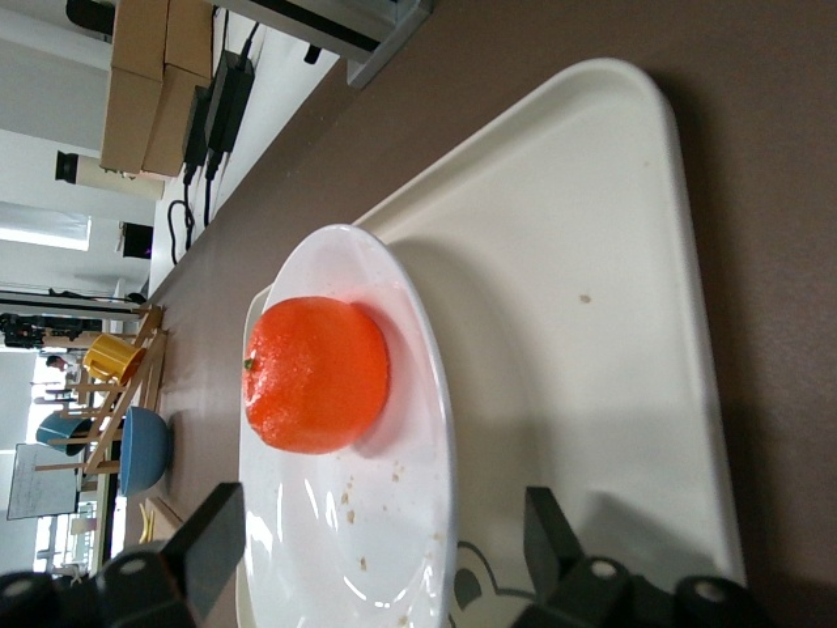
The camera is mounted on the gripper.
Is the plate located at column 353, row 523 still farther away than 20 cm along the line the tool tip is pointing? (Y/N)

N

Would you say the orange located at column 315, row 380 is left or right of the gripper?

left

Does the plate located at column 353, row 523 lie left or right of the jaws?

left

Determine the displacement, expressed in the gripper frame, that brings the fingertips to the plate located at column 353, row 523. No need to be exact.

left: 2 cm, down: 6 cm and forward: 10 cm

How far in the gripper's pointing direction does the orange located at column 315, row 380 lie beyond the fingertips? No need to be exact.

5 cm

